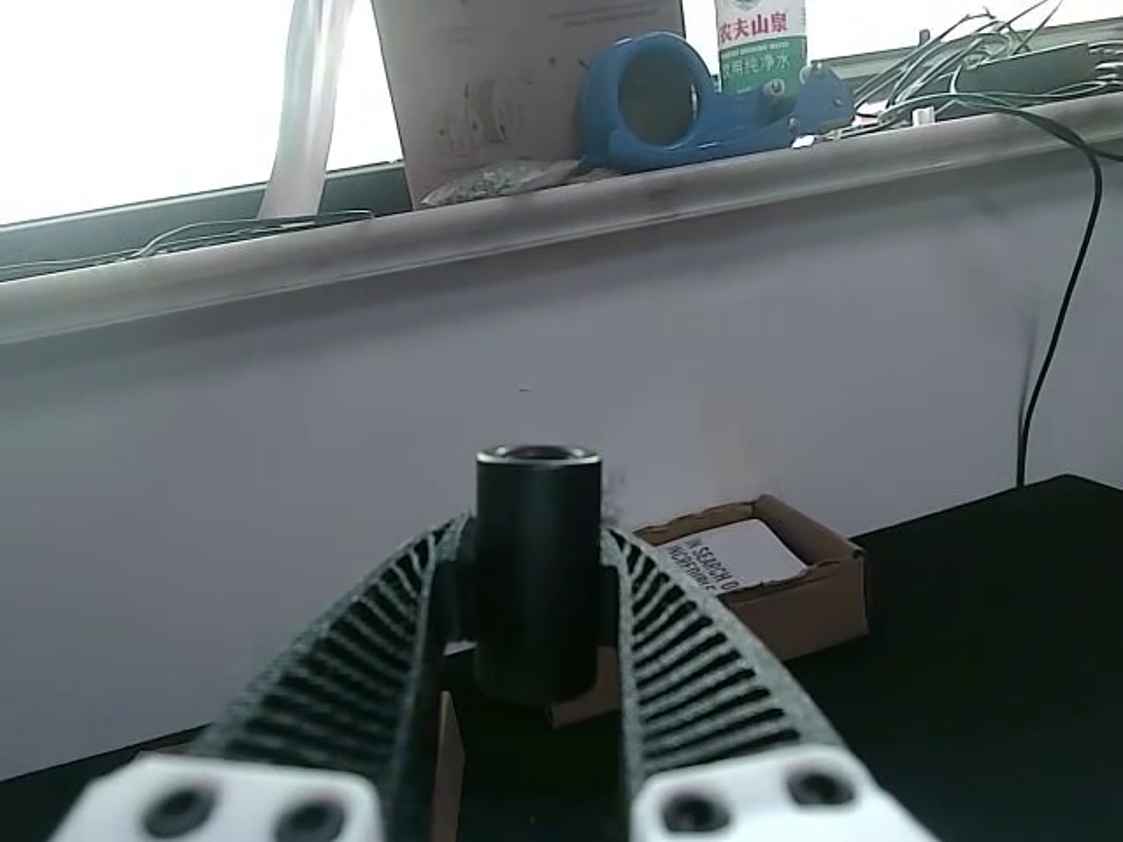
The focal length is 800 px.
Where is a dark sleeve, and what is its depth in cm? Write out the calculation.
Pixel: (537, 502)
Edges: (524, 704), (544, 447)
Size in the image = √((544 − 524)² + (704 − 447)²) = 258 px
True size ≈ 4.1 cm
Distance from the camera = focal length × true size ÷ size in the image = 800 × 4.1 ÷ 258 = 12.7 cm
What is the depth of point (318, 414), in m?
0.477
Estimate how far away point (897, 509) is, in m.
0.579
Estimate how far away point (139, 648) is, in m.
0.484
